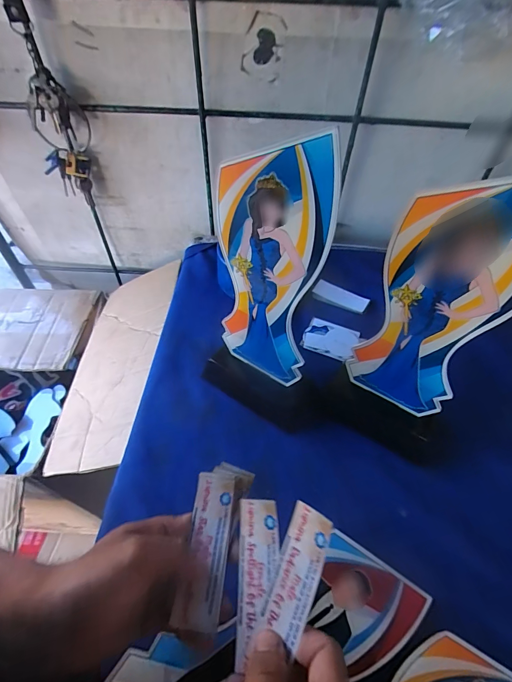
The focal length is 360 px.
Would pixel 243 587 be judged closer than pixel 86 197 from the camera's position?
Yes

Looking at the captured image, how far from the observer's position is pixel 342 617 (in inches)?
12.21

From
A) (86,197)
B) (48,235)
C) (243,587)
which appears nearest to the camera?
(243,587)

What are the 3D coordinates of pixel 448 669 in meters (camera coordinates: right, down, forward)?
(0.153, 0.261, 0.289)

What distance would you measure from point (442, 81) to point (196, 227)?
1.388ft

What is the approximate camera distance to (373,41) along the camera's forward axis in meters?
0.429

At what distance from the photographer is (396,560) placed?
13.51 inches

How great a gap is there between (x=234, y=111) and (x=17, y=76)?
297 millimetres

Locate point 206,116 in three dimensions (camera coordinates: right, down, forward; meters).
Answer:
(-0.070, -0.317, 0.516)

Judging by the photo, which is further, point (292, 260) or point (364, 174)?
point (364, 174)

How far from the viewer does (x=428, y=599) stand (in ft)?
1.056

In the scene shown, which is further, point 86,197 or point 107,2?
point 86,197

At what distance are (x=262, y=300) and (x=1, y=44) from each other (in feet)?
1.614

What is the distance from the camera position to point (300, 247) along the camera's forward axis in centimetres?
28.0

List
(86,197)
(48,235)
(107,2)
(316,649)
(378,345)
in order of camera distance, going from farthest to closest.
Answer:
(48,235) → (86,197) → (107,2) → (378,345) → (316,649)

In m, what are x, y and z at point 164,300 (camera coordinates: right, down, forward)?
(-0.151, -0.066, 0.601)

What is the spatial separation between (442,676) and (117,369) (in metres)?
0.500

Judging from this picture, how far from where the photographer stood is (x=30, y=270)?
0.793m

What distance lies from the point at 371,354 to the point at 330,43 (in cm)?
39.0

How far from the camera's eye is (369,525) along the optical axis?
36.2 cm

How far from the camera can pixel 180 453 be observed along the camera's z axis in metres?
0.396

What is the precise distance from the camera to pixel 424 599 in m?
0.322

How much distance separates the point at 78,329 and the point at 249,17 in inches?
20.96
